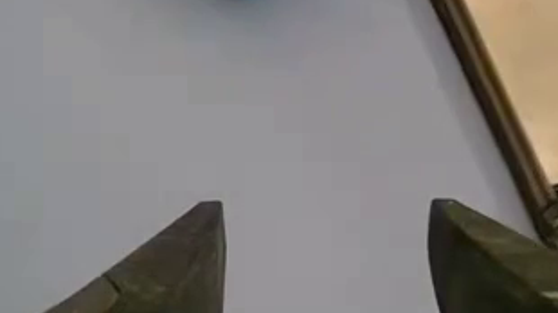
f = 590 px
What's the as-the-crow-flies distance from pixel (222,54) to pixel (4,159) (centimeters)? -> 18.0 centimetres
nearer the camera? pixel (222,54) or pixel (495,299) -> pixel (495,299)
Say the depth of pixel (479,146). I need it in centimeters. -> 51.4 centimetres
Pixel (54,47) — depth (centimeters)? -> 43.5 centimetres
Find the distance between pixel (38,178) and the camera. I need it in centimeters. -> 41.4 centimetres
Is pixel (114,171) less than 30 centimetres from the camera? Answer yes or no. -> no
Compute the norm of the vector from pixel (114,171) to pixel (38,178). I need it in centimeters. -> 5.2 centimetres
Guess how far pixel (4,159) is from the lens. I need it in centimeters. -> 41.1 centimetres
